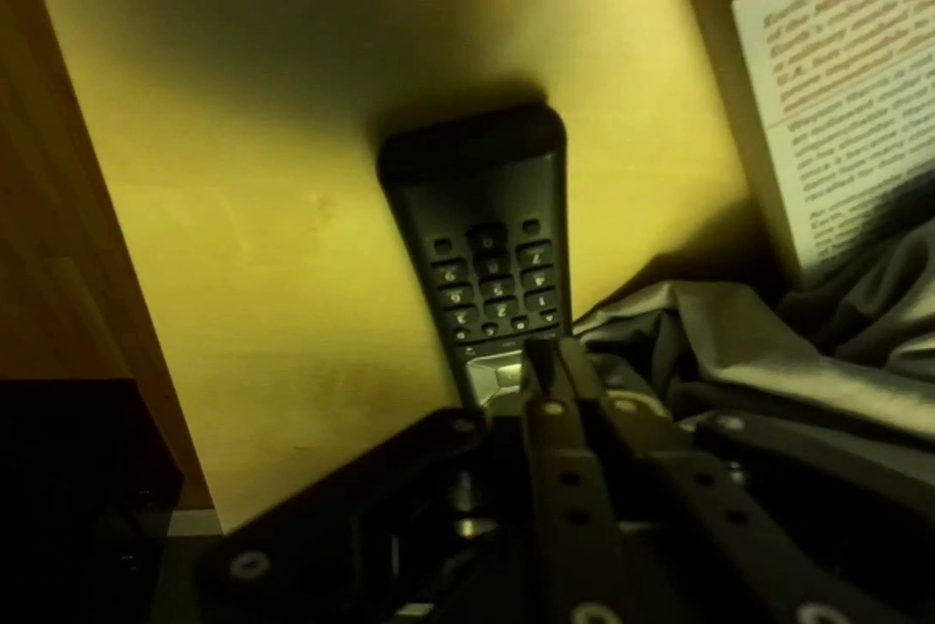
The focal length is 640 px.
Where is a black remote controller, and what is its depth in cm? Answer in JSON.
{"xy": [491, 209], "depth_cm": 17.5}
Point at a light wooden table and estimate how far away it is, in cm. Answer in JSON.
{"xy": [253, 364], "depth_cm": 25.9}
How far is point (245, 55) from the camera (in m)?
0.163
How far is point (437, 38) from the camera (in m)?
0.163
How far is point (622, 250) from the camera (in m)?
0.225
